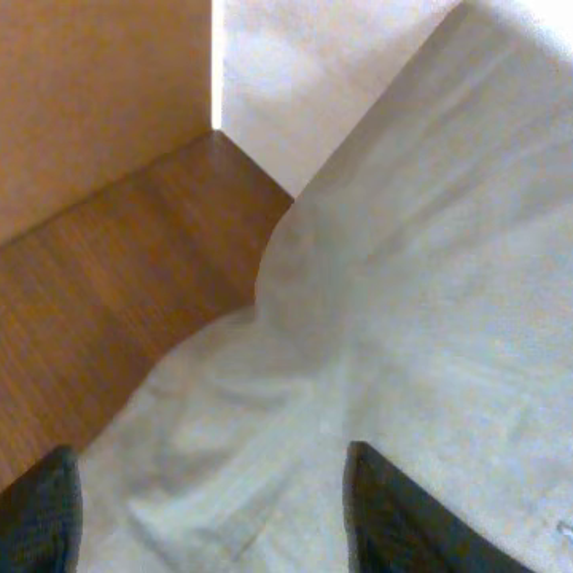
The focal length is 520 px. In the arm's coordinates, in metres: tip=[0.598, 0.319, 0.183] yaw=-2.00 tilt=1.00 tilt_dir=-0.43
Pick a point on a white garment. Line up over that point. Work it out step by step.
White garment: pixel (481, 328)
Going straight down, the gripper lands at: (210, 549)
Error right in the picture ≈ 0.137 m
Error up in the picture ≈ 0.099 m
Picture right, in the arm's axes = (cos(yaw), sin(yaw)) = (cos(-2.00), sin(-2.00)) = (-0.416, -0.909)
Picture up, in the arm's axes = (-sin(yaw), cos(yaw)) = (0.909, -0.416)
Move = error right * picture right + error up * picture up = 0.137 * (-0.416, -0.909) + 0.099 * (0.909, -0.416) = (0.033, -0.166) m
Target = tip + move = (0.598, 0.319) + (0.033, -0.166) = (0.631, 0.153) m
Distance to move = sqrt(0.033^2 + (-0.166)^2) = 0.169 m
Lined up already (within 0.02 m)? 0.169 >= 0.02, so no
